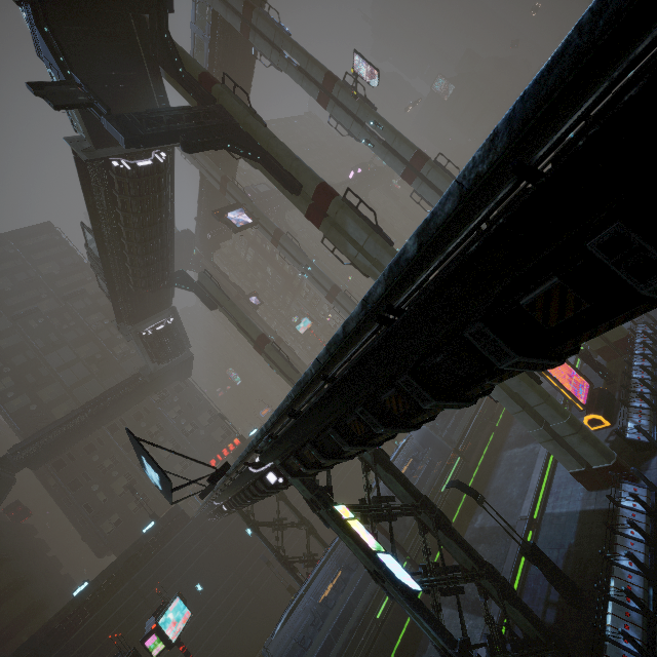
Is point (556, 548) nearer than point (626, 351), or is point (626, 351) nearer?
point (556, 548)

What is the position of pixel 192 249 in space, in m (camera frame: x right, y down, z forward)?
(-20.33, -11.74, 49.09)

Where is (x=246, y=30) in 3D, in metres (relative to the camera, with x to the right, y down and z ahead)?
(-6.50, -23.76, 26.17)

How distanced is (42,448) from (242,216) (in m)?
29.3

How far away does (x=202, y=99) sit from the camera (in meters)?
17.2

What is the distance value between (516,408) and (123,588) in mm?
33104

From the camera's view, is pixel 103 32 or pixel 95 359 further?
pixel 95 359

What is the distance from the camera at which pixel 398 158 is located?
23641 millimetres

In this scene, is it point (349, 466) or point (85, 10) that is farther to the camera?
point (349, 466)

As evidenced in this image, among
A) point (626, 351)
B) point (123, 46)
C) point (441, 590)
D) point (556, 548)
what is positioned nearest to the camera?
point (441, 590)

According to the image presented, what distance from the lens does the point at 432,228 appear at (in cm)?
223

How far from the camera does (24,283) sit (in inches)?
1841

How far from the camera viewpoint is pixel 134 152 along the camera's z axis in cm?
1855

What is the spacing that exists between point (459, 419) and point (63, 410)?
152 ft

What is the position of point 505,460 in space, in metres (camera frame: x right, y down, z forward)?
(13.11, 9.76, 24.31)

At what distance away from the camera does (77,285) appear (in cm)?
4941

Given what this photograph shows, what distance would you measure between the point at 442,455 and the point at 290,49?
3299 cm

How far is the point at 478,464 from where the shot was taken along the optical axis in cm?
2620

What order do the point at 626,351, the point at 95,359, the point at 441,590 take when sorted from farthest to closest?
the point at 95,359 → the point at 626,351 → the point at 441,590

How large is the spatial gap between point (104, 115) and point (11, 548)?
4611 centimetres

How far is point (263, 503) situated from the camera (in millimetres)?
33938

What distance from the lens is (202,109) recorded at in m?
16.6

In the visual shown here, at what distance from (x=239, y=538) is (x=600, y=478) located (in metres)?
30.0
